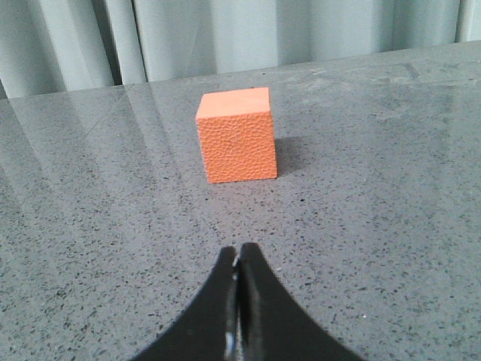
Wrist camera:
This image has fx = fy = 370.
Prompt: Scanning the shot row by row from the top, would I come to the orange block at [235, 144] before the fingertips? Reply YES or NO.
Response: YES

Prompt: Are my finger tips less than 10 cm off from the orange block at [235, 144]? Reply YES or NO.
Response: NO

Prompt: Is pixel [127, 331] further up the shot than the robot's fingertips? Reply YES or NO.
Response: NO

